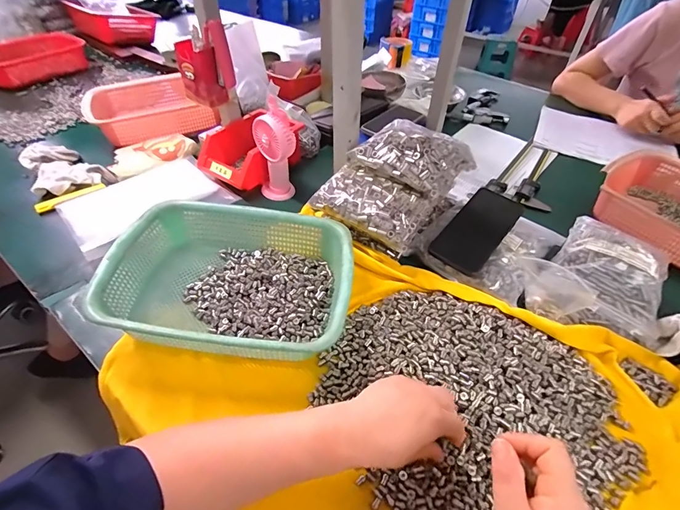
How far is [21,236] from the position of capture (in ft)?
2.108

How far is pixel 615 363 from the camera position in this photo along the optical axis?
447 mm

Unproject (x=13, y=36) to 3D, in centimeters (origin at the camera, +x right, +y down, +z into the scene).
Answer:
(-105.6, -70.7, 117.2)

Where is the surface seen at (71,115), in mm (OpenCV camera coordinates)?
(-691, -359, 932)

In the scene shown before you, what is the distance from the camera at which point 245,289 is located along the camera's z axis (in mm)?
496

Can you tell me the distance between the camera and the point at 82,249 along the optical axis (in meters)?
0.546

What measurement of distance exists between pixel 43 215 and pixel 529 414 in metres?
0.808

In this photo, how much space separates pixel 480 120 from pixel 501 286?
554 mm

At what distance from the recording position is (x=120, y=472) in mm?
258

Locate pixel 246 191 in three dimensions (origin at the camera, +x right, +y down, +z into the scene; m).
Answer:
(-0.179, -0.121, 0.693)

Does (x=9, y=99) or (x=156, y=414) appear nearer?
(x=156, y=414)

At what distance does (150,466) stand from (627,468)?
0.452 meters

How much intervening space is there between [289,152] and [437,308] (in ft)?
1.154

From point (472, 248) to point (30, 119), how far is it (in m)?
1.095

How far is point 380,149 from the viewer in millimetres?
527

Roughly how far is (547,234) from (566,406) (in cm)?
28.6

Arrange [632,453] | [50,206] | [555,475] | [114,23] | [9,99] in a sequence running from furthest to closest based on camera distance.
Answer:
[114,23]
[9,99]
[50,206]
[632,453]
[555,475]

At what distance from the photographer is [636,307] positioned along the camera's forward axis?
0.463m

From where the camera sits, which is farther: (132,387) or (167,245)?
(167,245)

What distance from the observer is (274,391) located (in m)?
0.425

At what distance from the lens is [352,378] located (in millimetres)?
423

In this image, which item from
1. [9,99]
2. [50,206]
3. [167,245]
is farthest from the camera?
[9,99]
